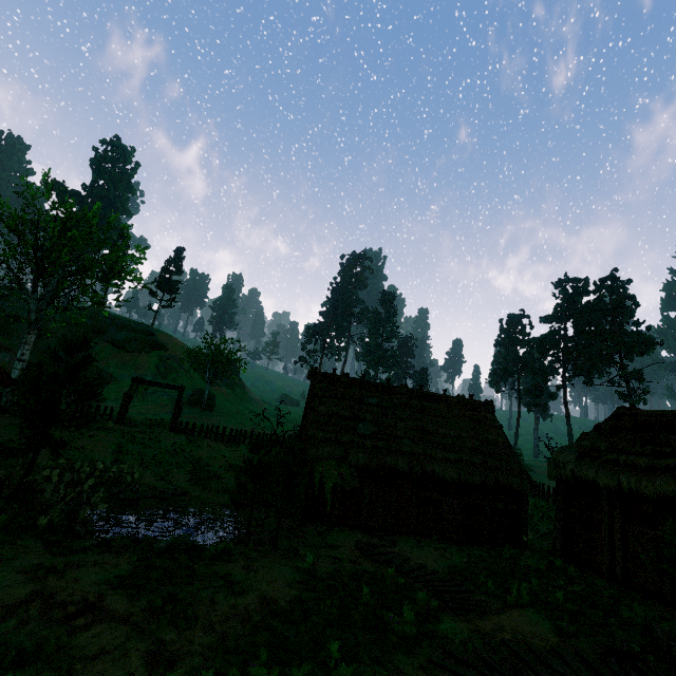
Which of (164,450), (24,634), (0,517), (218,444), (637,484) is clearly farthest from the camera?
(218,444)

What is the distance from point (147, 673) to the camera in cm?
475

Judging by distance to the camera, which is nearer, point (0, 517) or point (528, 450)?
point (0, 517)

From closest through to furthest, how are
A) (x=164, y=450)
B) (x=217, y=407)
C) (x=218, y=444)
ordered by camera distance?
(x=164, y=450)
(x=218, y=444)
(x=217, y=407)

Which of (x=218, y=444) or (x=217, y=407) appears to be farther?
(x=217, y=407)

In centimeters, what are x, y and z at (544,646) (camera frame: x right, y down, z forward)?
(435, 651, 712)

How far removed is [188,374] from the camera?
56.5 meters

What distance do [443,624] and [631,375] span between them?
234 ft

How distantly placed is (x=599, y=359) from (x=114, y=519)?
237 feet

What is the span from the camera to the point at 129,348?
52.1 metres

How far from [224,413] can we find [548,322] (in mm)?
61211

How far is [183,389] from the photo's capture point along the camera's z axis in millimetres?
27953

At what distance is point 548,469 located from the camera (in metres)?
15.1

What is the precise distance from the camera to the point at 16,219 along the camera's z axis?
18.6 m

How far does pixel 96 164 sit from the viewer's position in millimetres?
72250

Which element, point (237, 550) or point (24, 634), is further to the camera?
point (237, 550)

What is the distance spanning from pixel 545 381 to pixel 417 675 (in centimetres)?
6355

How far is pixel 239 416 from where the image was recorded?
48.6 metres

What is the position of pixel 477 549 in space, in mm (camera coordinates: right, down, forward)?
(5923, 8963, 14305)

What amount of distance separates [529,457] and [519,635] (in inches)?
3158

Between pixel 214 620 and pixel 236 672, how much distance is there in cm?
161

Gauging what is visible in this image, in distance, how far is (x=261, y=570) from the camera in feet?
31.2

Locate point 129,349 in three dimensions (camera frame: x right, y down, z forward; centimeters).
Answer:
(-3207, 171, 5197)
